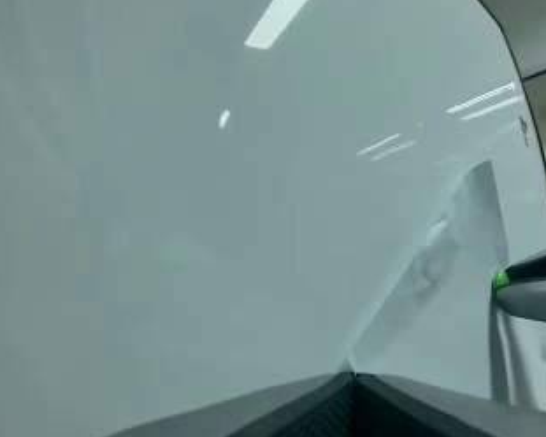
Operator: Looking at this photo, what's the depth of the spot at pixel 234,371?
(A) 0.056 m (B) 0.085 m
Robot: (B)
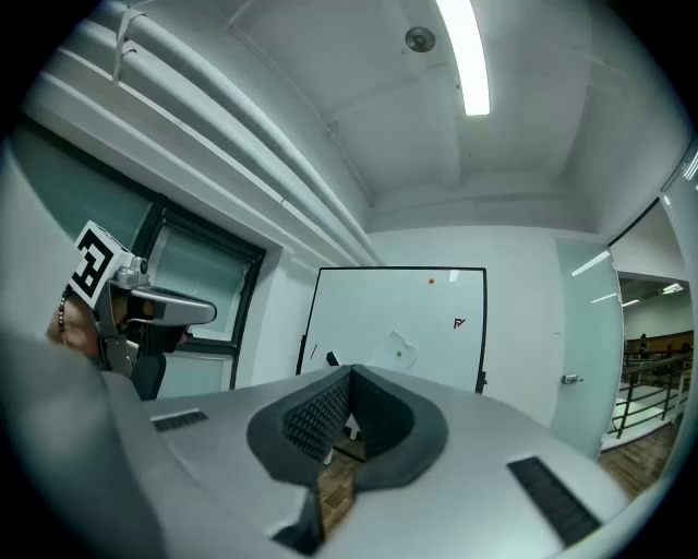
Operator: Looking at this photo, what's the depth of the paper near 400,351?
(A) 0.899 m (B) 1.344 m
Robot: (A)
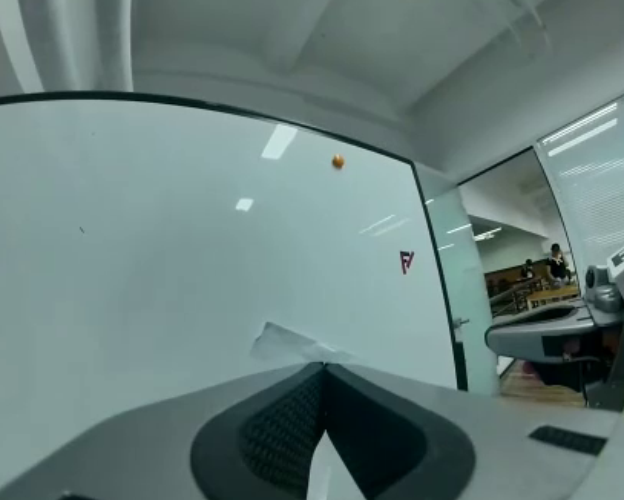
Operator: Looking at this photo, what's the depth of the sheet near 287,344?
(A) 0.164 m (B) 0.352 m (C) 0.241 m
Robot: (B)
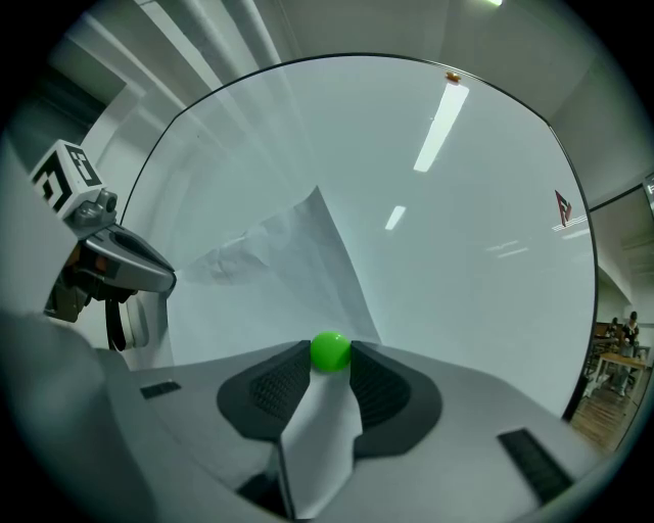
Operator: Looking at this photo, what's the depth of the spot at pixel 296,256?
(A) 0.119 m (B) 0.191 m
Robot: (A)
